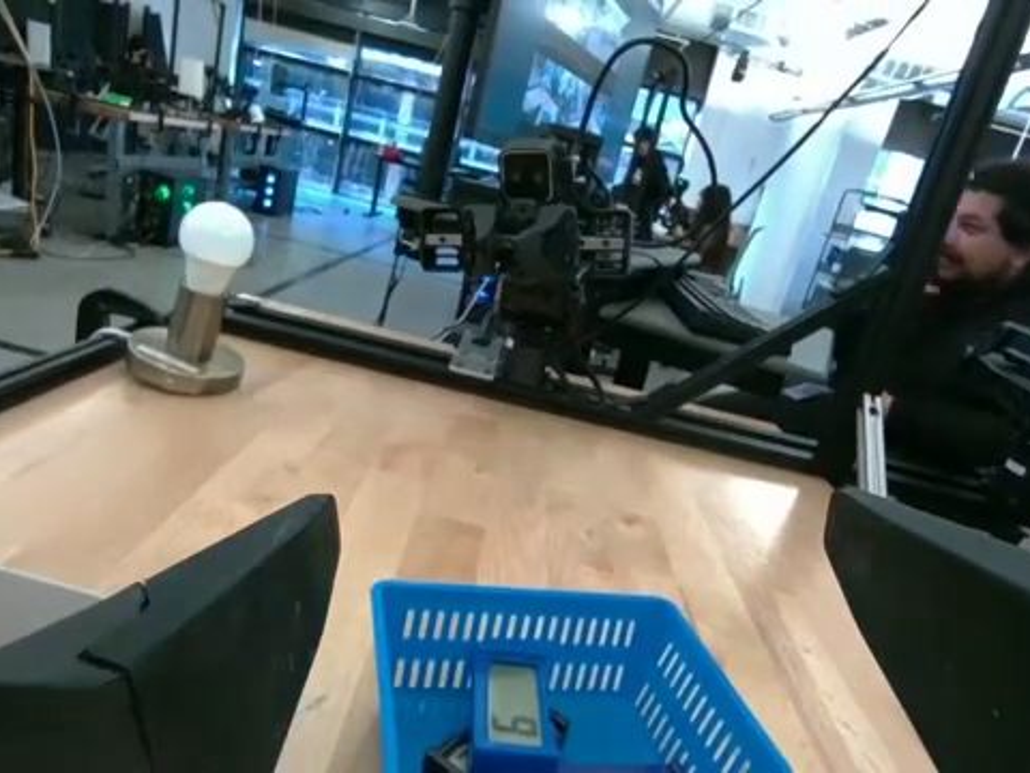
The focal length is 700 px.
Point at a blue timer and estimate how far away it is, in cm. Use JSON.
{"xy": [513, 726], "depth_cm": 28.4}
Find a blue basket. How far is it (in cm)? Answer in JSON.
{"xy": [646, 698], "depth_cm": 34.3}
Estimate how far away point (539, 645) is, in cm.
33.7
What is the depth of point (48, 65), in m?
3.90
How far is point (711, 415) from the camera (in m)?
0.85
